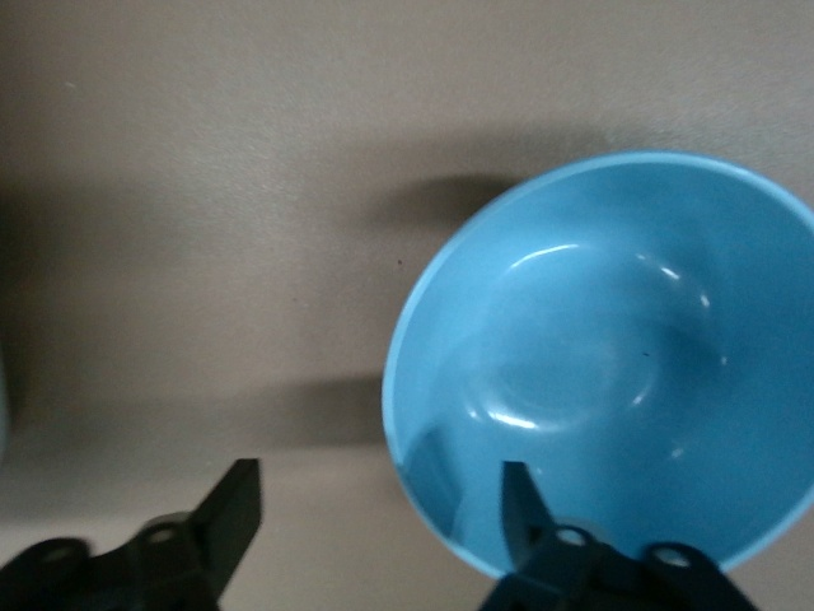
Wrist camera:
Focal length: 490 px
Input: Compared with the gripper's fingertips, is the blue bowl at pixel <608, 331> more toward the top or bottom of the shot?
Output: Top
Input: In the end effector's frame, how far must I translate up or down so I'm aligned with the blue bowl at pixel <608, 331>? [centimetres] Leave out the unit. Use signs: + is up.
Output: 5.3
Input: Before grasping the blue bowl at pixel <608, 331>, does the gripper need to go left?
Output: No
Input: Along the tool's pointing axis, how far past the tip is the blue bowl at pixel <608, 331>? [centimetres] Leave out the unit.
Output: 1.8
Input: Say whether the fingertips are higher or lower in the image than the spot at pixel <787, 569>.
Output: Higher
